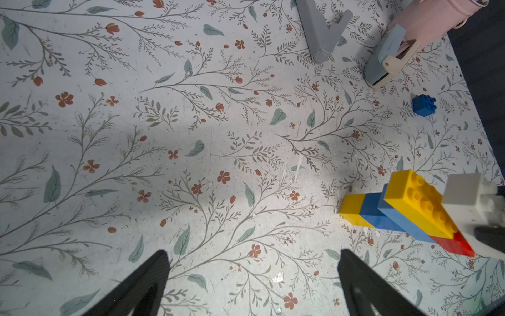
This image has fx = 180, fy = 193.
Looking at the picture, what's the actual width of the light-blue stapler @ (393, 53)? A rough figure will do. Spell it out.

six centimetres

Give the true size of the light-blue stapler @ (393, 53) along its longest axis. A rough figure will do. Spell it out.

eleven centimetres

Is it the blue building block @ (423, 102) or the blue brick @ (370, 213) that's closer to the camera?

the blue brick

How far off is the light-blue stapler @ (393, 53) from whoever took this picture? A rough figure will do. Spell it out.

thirty-four centimetres

